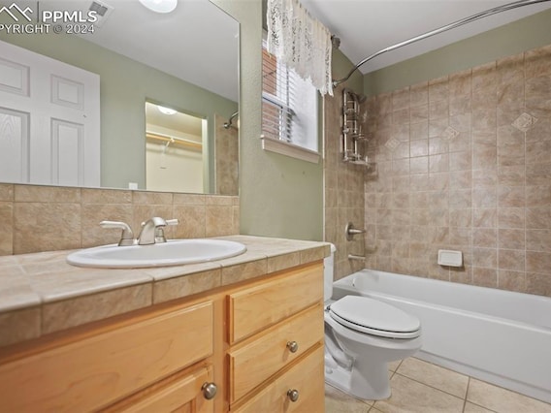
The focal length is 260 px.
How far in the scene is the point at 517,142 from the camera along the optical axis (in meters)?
1.91

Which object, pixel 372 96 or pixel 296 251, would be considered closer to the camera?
pixel 296 251

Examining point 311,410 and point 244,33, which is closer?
point 311,410

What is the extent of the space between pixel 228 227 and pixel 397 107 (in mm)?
2111

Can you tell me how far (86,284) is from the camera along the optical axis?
0.47 meters

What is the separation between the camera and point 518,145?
1.91 m

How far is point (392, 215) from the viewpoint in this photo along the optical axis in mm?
2504

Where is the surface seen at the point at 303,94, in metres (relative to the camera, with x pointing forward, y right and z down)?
(2.04, 0.22, -0.87)

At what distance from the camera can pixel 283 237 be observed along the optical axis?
1.67m

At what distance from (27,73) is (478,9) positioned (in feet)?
8.50

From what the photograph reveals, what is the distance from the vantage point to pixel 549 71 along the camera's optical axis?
180cm

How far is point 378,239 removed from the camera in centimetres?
257

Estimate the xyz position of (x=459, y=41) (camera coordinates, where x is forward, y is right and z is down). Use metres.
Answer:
(2.16, 1.56, -1.40)

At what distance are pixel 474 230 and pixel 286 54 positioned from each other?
1.97 meters

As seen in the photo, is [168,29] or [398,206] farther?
[398,206]

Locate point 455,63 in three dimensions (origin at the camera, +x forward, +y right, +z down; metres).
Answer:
(2.18, 1.54, -1.22)

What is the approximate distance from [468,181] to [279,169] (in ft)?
5.35

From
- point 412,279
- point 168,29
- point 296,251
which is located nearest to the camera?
point 296,251

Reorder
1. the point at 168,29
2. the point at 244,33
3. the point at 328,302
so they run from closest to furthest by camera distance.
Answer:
1. the point at 168,29
2. the point at 244,33
3. the point at 328,302

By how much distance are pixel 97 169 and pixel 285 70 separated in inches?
58.1

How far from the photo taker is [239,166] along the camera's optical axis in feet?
4.52

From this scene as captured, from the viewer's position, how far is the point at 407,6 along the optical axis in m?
1.79

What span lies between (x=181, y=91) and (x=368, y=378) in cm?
174
